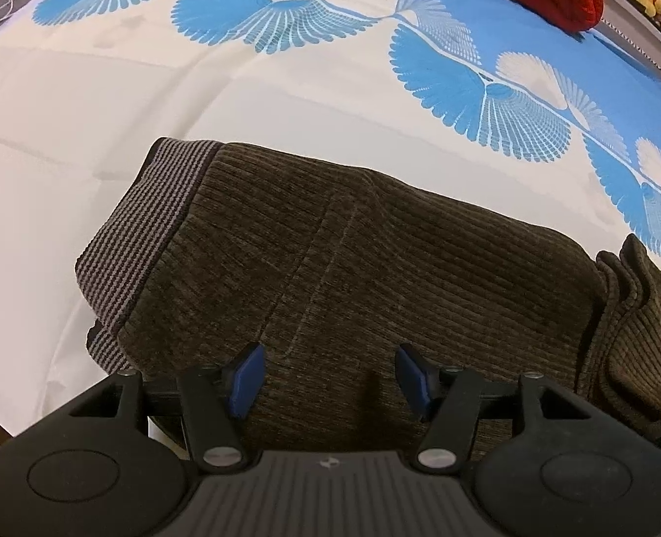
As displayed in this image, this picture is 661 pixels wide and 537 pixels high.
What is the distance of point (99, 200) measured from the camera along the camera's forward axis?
0.23m

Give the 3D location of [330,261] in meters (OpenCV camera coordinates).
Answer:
(0.000, -0.004, 0.203)

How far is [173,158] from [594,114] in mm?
602

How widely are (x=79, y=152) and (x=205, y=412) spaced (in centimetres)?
27.7

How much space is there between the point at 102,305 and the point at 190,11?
383 mm

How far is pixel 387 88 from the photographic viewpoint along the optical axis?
32.9 centimetres

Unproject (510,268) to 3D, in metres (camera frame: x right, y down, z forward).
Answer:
(0.123, 0.000, 0.228)

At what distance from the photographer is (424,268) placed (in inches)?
8.89

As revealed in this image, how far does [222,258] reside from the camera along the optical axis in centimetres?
18.2

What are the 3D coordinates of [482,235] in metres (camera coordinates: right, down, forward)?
(0.102, -0.022, 0.229)

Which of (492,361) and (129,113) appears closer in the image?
(492,361)

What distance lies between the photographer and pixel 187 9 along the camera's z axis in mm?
338

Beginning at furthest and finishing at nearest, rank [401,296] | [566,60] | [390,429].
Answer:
[566,60], [401,296], [390,429]

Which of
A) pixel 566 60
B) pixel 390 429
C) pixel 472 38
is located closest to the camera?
pixel 390 429

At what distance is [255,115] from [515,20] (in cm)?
58.9

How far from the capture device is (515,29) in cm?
48.9

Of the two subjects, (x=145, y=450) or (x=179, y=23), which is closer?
(x=145, y=450)

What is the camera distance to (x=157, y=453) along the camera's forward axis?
5.8 centimetres

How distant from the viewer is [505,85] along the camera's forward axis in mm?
389

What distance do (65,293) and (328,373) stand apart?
0.605 feet

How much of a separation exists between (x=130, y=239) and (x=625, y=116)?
2.575 feet

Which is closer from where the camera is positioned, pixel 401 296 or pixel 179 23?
pixel 401 296

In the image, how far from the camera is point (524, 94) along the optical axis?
392mm
